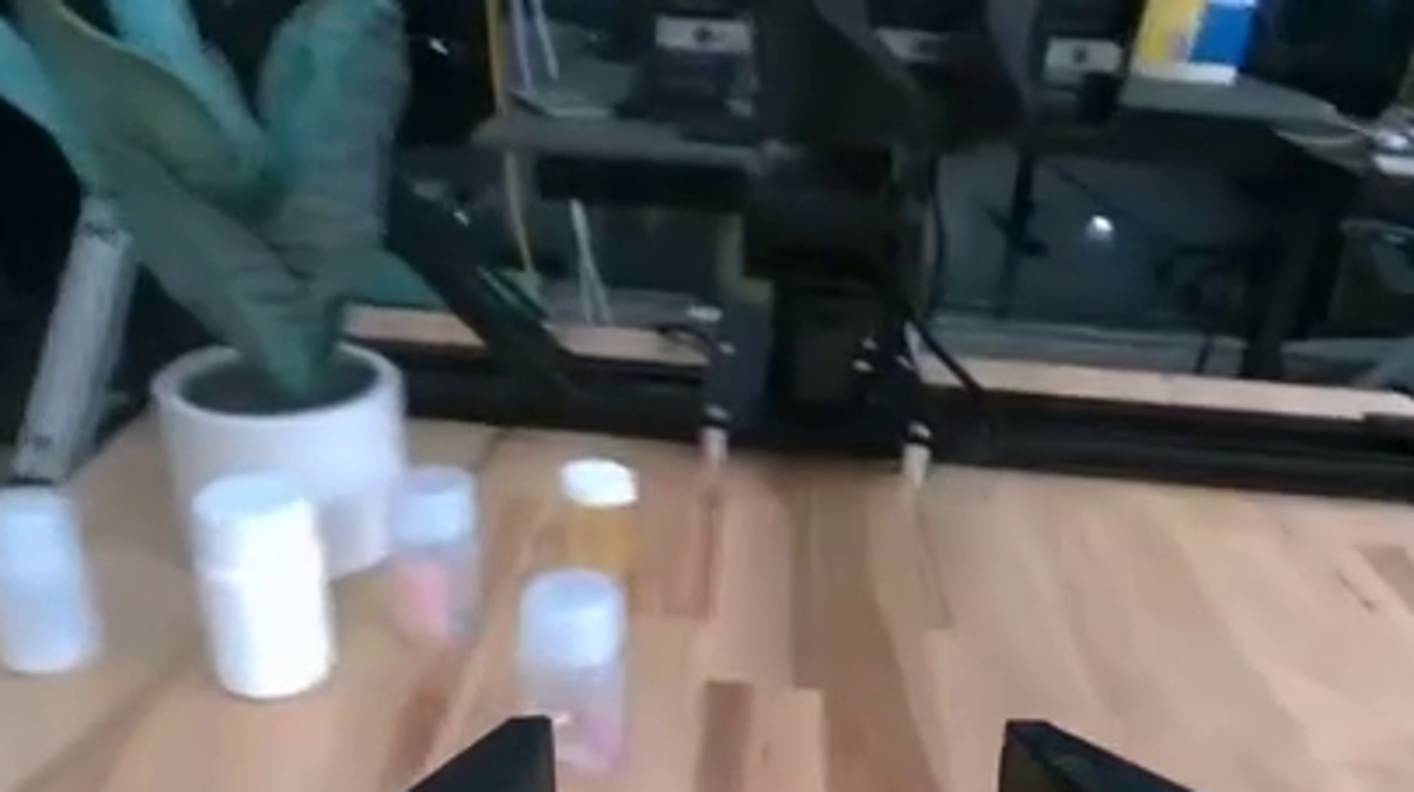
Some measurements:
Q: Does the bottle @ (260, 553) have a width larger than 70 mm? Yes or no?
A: no
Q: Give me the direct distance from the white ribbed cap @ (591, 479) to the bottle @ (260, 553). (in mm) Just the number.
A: 123
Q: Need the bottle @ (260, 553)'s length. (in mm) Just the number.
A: 78
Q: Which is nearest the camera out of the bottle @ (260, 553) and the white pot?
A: bottle
